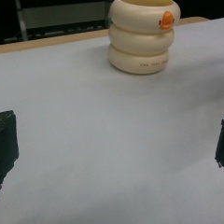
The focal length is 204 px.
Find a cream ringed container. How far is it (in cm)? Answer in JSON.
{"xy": [143, 35], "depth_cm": 28.3}
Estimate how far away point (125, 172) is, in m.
0.19
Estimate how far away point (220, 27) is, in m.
0.52
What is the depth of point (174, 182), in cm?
18.0
